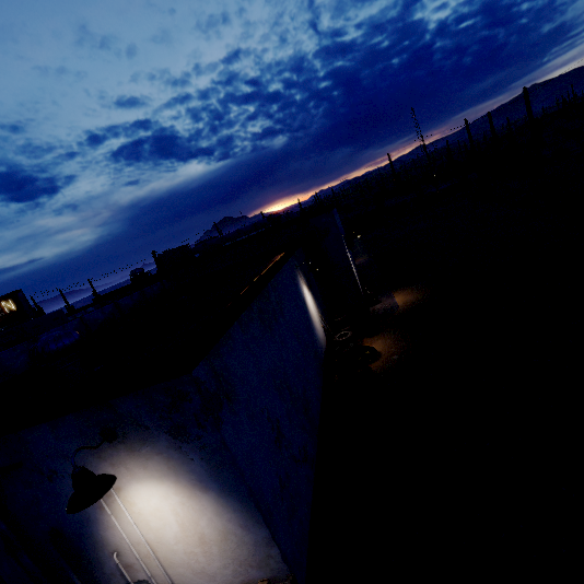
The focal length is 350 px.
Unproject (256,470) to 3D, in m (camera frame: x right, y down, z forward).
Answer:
(-0.42, 2.15, 4.17)

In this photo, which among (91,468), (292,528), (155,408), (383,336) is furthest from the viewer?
(383,336)

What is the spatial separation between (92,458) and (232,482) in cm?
161

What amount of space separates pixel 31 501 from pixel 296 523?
3.27 metres

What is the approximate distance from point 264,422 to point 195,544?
1569mm

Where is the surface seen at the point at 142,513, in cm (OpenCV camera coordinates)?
(-174, 261, 415)

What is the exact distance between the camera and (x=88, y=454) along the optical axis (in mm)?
4023

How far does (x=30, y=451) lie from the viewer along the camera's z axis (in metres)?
4.11

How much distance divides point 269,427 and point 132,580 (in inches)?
96.7

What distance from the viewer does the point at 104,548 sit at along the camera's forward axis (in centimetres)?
436

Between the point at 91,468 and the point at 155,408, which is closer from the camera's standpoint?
the point at 155,408

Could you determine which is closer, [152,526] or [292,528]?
[152,526]

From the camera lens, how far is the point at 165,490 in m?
4.02

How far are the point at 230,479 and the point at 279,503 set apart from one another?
987mm

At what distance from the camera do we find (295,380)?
22.9 feet

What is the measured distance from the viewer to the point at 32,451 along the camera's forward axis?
411 centimetres

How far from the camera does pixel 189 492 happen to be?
398 cm

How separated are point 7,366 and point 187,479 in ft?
11.1

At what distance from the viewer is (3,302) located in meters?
18.9

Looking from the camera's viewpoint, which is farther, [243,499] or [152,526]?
[152,526]

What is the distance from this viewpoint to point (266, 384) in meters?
5.42

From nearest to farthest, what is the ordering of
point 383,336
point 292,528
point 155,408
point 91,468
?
point 155,408
point 91,468
point 292,528
point 383,336

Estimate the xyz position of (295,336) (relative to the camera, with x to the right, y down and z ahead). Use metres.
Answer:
(0.10, 1.06, 8.19)
